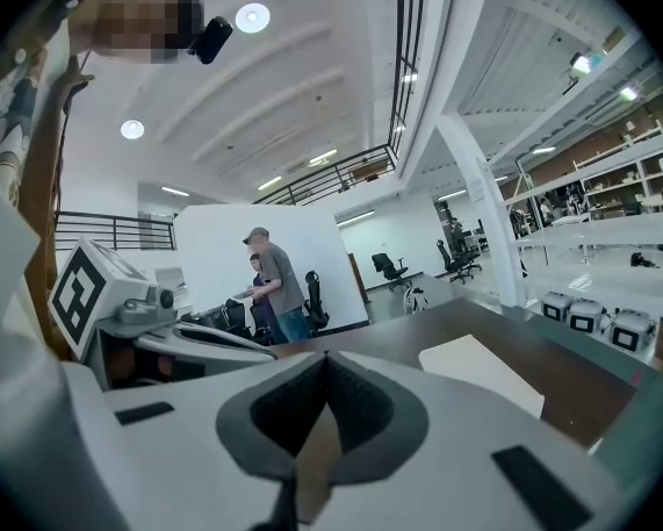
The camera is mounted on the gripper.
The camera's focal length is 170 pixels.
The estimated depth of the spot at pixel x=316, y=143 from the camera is 6.32 meters.
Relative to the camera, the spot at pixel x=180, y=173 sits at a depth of 4.34 meters.
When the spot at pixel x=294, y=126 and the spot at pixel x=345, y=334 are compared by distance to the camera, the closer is the spot at pixel x=345, y=334.
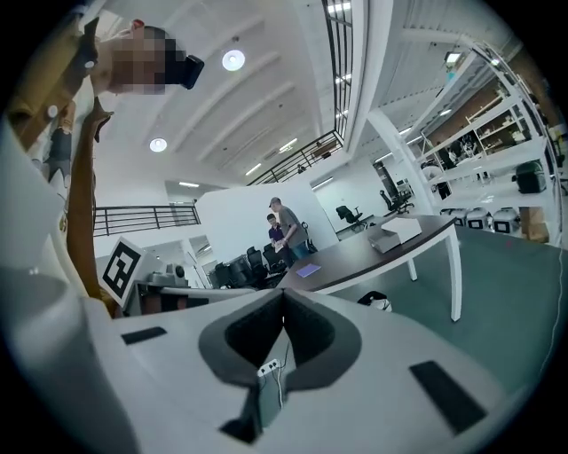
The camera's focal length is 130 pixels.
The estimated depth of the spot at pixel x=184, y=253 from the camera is 3.82 meters.
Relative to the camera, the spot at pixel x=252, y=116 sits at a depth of 4.92 meters.
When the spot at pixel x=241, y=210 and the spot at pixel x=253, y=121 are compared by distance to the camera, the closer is the spot at pixel x=241, y=210.
